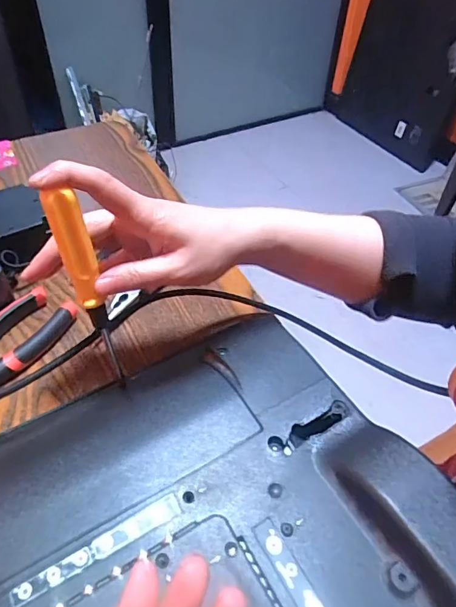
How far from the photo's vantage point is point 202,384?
316 mm

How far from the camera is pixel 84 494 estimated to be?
258 mm

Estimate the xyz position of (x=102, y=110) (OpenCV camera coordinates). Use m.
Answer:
(-0.455, -0.699, 1.555)

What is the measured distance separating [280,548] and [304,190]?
165.9 centimetres

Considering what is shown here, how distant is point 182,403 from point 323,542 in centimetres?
11.1

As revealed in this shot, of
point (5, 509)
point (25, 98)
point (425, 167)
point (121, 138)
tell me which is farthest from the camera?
point (425, 167)

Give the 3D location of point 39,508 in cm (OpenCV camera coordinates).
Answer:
(-10.3, 11.0, 25.1)

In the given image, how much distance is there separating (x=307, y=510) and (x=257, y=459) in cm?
3.7

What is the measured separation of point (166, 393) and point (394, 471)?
14.4 cm

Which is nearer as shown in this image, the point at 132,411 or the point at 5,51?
the point at 132,411

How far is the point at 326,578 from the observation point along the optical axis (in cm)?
24.4

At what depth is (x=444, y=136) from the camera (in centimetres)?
158.6

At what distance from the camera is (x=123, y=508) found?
0.841ft

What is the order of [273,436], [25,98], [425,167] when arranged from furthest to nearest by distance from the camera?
[425,167], [25,98], [273,436]

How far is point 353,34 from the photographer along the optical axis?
1679 mm

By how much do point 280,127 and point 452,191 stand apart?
857 mm

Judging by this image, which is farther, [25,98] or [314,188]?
[314,188]

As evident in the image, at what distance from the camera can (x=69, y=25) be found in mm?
1448

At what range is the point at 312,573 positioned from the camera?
0.24m

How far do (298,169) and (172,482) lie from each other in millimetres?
1711

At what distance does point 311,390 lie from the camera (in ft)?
1.01

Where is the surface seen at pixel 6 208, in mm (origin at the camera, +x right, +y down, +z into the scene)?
(-213, -91, 414)

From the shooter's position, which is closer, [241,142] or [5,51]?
[5,51]
